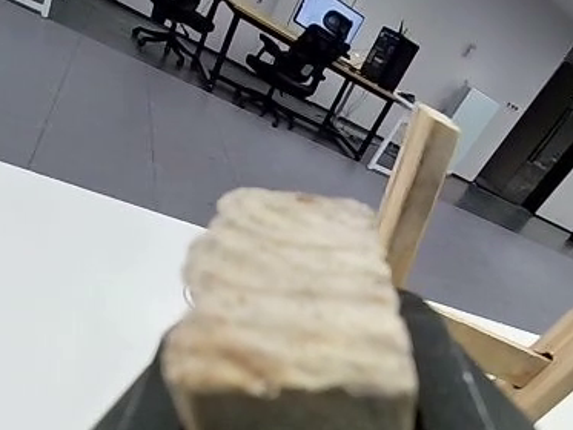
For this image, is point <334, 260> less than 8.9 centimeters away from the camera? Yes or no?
yes

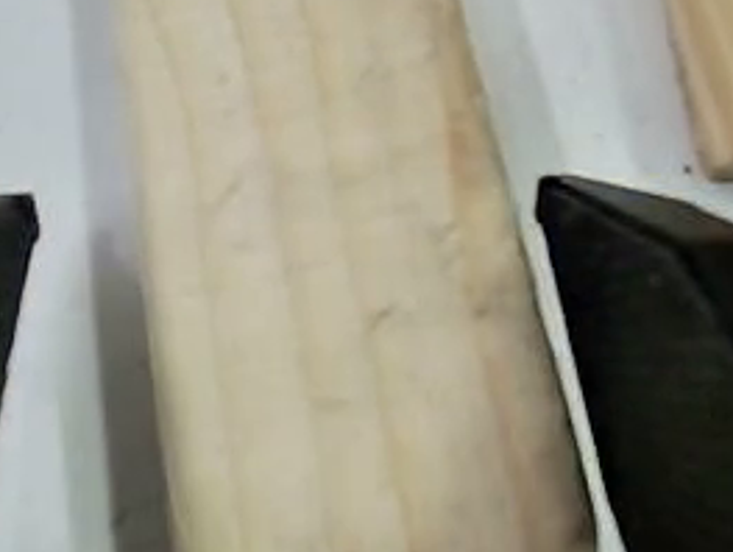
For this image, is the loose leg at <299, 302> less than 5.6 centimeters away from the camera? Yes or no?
no

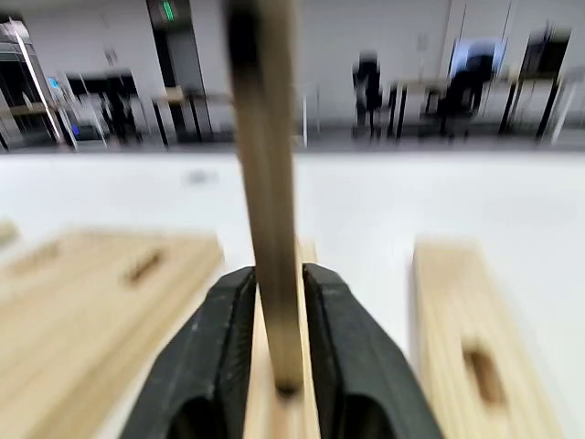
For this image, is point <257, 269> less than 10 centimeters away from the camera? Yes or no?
yes

